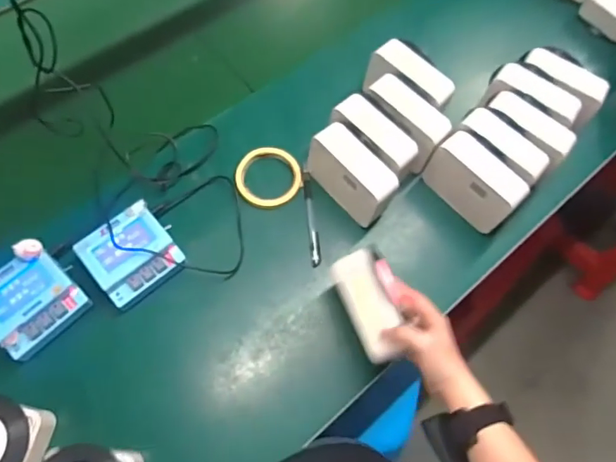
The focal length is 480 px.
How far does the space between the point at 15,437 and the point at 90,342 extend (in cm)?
12.4

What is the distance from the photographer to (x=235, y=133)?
0.723 meters

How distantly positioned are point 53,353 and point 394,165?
485 millimetres

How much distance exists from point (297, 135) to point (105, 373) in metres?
0.416

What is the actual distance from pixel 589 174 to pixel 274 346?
0.540 m

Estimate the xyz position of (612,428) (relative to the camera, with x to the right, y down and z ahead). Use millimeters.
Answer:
(912, 591, 1460)

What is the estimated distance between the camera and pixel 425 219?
724mm

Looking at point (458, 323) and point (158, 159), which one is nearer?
point (158, 159)

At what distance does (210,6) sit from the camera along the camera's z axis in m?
0.867

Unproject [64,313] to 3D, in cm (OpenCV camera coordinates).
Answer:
(-29.7, 10.1, 59.4)

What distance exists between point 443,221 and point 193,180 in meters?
0.373

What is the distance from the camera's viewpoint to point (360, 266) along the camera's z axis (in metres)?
0.566

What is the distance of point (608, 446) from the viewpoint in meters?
1.425

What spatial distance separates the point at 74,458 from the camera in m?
0.522

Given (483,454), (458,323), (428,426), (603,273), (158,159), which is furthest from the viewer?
(603,273)

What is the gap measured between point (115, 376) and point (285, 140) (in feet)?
1.295

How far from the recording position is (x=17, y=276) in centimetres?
58.7

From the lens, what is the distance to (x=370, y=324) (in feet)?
1.791

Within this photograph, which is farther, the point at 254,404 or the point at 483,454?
the point at 254,404

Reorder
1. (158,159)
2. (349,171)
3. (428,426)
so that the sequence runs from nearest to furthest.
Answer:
(428,426) → (349,171) → (158,159)

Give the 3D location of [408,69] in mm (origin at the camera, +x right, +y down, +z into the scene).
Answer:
(143, -230, 679)

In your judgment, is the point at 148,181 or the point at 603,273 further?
the point at 603,273

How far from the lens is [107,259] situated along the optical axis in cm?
60.2
